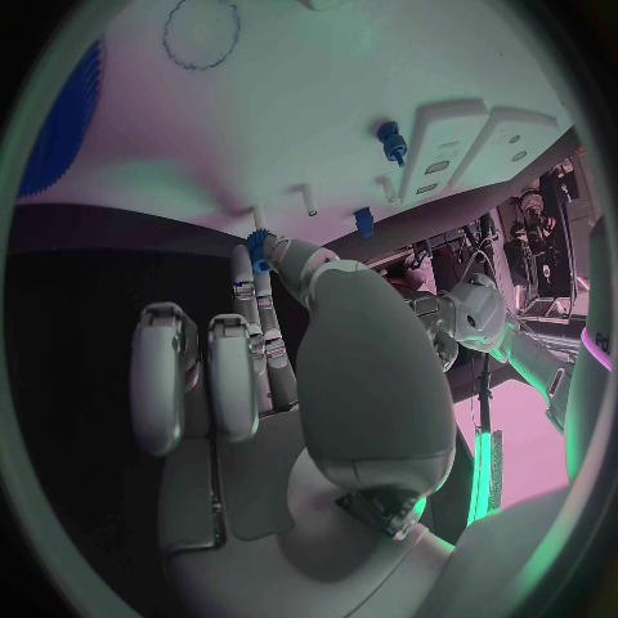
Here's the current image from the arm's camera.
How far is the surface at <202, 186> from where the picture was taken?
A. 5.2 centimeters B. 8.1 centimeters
B.
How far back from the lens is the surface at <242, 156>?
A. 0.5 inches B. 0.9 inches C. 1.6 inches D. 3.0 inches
D.
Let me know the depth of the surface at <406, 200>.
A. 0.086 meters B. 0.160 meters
B.
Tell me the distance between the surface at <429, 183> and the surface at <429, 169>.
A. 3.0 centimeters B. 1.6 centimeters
A.
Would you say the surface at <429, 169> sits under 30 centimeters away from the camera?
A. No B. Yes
B.
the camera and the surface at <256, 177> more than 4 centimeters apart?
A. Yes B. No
A.
